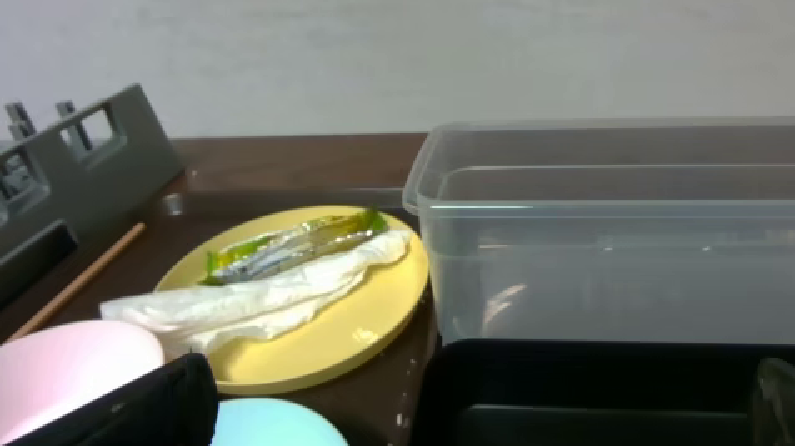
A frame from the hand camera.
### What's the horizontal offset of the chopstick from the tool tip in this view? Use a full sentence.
Relative to the jaws, the side-to-side position of the chopstick is 0.300 m to the left.

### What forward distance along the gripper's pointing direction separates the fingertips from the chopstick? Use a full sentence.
The approach-axis offset between the TCP and the chopstick is 0.256 m.

